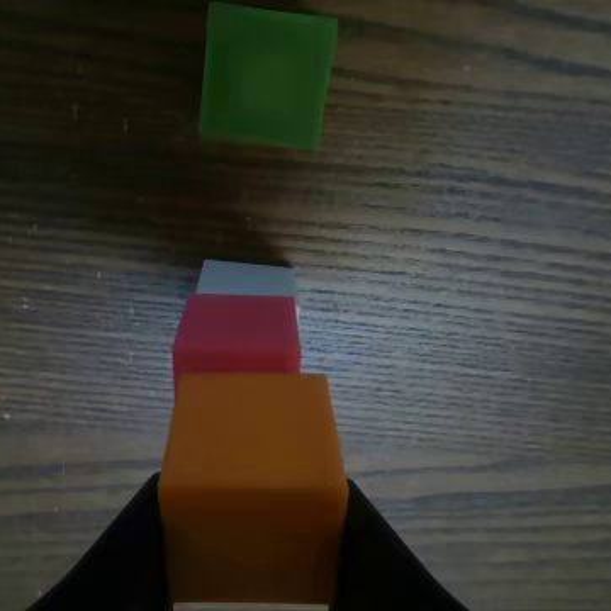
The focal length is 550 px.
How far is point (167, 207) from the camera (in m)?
0.15
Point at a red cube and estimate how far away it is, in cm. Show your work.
Pixel: (240, 335)
Edge pixels: (175, 341), (297, 327)
Apparent span = √((297 − 175)² + (341 − 327)²) = 123 px
Actual span ≈ 2.5 cm
Distance = focal length × actual span / apparent span = 550 × 2.5 / 123 = 11.2 cm
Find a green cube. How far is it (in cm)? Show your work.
Pixel: (269, 73)
Edge pixels: (204, 69), (328, 85)
Apparent span = √((328 − 204)² + (85 − 69)²) = 125 px
Actual span ≈ 2.6 cm
Distance = focal length × actual span / apparent span = 550 × 2.6 / 125 = 11.4 cm
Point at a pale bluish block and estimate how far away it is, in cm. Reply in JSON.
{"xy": [246, 277], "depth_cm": 14.7}
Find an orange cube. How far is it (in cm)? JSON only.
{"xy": [253, 476], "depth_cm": 7.9}
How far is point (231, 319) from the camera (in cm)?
11.9
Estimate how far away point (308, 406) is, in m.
0.09
